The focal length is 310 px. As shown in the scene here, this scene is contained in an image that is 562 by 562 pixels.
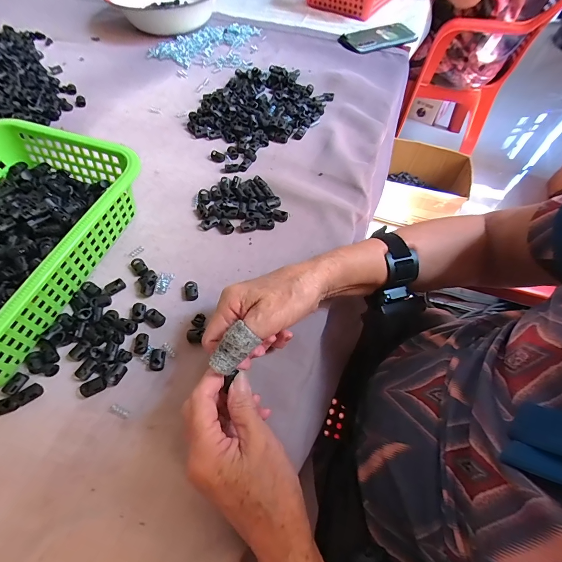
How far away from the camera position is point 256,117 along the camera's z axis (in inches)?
19.46

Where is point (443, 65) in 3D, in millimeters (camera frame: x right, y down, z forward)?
(548, -729, 1050)

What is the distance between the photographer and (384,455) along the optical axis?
28.2cm

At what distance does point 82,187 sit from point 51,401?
0.255m

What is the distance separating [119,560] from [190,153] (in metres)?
0.472

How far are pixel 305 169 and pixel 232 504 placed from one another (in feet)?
1.332

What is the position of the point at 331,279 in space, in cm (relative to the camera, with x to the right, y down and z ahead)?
(4.5, -0.1, 27.2)

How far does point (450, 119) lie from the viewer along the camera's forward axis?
1.600 m

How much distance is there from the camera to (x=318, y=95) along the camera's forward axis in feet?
1.825

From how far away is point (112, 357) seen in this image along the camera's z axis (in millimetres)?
301

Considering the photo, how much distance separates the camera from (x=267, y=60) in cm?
65.1

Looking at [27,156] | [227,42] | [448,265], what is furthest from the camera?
[227,42]

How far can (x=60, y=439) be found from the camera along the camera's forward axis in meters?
0.274

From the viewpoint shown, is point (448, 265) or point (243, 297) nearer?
point (243, 297)

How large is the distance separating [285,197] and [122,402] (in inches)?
11.83

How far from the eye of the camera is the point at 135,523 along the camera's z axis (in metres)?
0.243

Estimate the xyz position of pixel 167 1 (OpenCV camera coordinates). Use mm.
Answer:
(-282, -698, 774)

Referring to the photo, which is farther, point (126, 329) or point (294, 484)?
point (126, 329)

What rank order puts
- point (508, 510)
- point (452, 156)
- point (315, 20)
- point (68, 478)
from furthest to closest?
point (452, 156) > point (315, 20) > point (68, 478) > point (508, 510)

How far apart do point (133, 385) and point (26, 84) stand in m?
0.588

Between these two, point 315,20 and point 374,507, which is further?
point 315,20

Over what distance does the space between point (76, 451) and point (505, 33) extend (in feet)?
4.681

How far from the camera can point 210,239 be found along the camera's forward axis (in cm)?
38.8
